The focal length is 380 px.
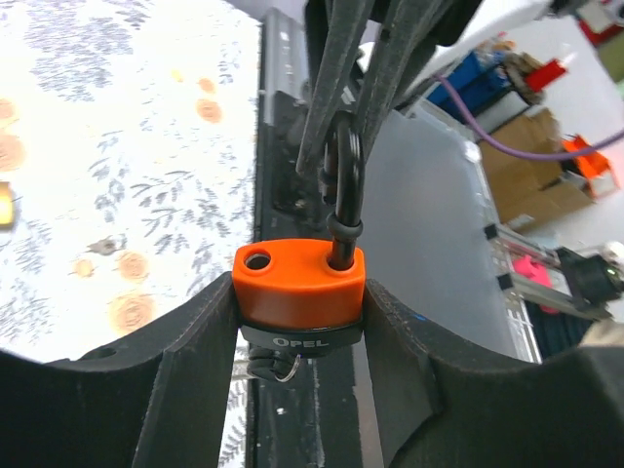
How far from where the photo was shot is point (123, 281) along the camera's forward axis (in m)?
0.321

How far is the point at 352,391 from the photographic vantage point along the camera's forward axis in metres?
0.413

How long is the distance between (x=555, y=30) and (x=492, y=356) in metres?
2.965

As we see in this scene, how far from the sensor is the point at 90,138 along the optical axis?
35.6cm

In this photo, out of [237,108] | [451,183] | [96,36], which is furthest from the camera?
[451,183]

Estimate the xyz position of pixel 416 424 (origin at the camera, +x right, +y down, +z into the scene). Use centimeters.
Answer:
(2.3, 3.9, 7.8)

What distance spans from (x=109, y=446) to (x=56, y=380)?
2.1cm

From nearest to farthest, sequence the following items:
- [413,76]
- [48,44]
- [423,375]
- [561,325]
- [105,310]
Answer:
[423,375], [413,76], [105,310], [48,44], [561,325]

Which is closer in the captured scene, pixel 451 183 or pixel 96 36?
pixel 96 36

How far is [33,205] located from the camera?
0.998ft

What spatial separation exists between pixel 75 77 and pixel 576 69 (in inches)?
105.36

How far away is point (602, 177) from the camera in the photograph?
1833mm

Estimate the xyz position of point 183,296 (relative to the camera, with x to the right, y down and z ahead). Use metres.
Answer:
(-0.109, 0.054, 0.346)

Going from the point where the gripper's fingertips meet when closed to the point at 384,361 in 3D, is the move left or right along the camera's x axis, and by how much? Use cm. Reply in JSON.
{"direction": "right", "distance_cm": 2.4}

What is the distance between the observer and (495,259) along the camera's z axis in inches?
29.05

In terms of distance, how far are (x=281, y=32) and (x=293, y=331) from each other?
0.614 metres

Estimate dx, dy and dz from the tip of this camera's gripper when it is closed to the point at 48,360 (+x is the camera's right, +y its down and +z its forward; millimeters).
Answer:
(-181, 69, 119)

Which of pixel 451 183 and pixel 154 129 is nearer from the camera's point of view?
pixel 154 129

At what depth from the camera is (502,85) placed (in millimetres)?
2095

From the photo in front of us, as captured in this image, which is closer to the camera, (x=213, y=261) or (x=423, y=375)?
(x=423, y=375)

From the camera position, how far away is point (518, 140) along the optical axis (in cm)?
206.2

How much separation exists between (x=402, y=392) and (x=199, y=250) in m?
0.313

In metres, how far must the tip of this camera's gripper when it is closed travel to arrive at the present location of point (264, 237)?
0.285

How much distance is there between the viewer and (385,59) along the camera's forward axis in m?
0.099

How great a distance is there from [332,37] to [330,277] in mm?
69

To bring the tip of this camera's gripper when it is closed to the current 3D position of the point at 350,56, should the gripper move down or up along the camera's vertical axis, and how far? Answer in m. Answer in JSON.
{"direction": "up", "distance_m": 0.066}

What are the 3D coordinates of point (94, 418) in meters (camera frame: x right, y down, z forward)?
(-0.030, 0.025, 0.053)
